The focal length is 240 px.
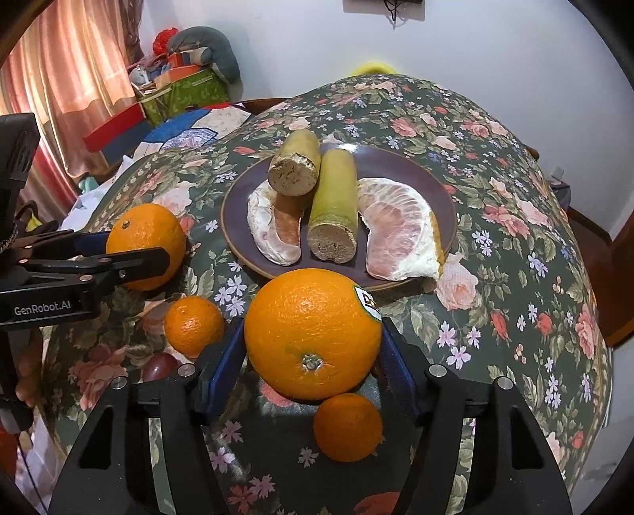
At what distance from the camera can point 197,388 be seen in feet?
0.22

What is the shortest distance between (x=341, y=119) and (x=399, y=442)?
40.5 centimetres

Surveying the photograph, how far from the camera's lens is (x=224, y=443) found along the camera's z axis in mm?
96

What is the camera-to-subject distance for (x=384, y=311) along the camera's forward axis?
0.470 feet

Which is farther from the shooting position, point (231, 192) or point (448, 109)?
point (448, 109)

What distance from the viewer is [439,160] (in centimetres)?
26.7

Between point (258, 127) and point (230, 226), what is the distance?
0.33m

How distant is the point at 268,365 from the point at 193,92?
1.60 m

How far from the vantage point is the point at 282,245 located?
156 millimetres

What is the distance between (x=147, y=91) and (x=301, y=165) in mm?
1674

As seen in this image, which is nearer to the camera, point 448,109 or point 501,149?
point 501,149

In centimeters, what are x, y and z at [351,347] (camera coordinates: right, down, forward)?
(1.6, 3.2, 8.9)

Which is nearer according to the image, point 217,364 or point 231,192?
point 217,364

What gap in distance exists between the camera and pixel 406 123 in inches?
12.92

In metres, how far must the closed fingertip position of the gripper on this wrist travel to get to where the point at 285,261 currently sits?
0.05

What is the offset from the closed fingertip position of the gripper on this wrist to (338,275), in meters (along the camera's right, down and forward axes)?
(0.011, -0.031, -0.025)

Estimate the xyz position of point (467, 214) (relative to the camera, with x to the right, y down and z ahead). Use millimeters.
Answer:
(143, -44, 187)

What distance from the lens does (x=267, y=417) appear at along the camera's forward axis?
107 mm

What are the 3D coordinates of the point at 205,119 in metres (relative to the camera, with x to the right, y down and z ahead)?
(-0.413, -0.567, 0.783)

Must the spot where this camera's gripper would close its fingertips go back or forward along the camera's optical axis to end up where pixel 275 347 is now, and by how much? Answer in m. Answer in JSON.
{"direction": "back", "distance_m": 0.038}

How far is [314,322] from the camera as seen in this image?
8.9cm

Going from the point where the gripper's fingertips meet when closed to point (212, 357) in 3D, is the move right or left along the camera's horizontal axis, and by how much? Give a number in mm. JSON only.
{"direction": "left", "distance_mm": 37}

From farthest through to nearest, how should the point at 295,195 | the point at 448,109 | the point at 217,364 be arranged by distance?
the point at 448,109 → the point at 295,195 → the point at 217,364

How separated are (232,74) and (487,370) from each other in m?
1.75

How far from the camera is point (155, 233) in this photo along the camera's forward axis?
141 millimetres

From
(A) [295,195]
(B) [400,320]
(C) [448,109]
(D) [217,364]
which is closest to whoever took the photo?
(D) [217,364]

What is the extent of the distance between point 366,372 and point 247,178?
0.19m
